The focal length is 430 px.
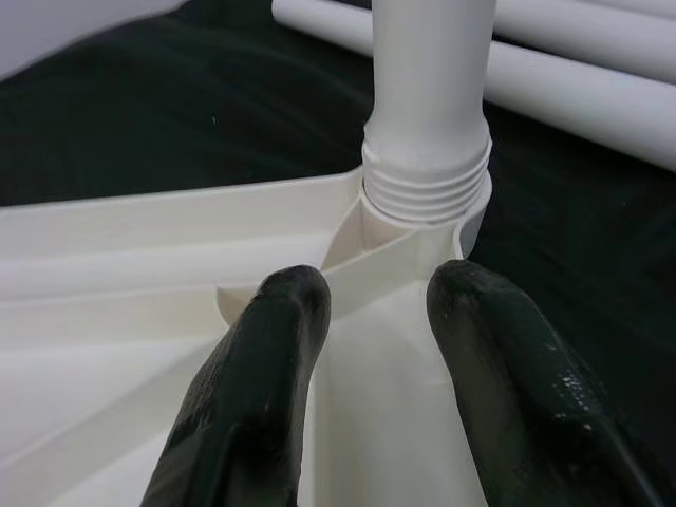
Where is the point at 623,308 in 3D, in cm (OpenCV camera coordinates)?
(11.8, 2.4, 17.9)

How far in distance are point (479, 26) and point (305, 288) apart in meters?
0.105

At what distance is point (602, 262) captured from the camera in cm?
19.5

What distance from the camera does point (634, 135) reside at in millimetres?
215

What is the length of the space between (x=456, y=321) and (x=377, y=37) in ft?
0.348

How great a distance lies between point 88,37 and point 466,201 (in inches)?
15.83

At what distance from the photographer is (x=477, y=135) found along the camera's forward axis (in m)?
0.163

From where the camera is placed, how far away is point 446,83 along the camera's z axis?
0.143 m

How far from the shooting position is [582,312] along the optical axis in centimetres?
17.9

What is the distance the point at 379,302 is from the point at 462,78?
0.308ft

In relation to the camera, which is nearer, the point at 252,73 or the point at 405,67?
the point at 405,67

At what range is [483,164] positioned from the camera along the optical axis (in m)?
0.171

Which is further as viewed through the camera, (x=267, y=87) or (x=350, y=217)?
(x=267, y=87)

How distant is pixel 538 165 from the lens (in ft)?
0.779

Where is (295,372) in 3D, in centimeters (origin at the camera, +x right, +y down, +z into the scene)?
(-0.7, 1.8, 6.5)

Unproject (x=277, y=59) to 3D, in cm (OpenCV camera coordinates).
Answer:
(-5.3, -15.3, 33.9)

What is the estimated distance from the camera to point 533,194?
0.732ft

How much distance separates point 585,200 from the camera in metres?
0.219

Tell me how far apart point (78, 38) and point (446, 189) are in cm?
40.0

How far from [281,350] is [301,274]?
27mm

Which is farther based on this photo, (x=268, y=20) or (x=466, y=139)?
(x=268, y=20)

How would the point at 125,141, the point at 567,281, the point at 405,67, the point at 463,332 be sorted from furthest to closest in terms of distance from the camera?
1. the point at 125,141
2. the point at 567,281
3. the point at 405,67
4. the point at 463,332

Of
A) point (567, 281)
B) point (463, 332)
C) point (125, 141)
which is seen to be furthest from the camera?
point (125, 141)
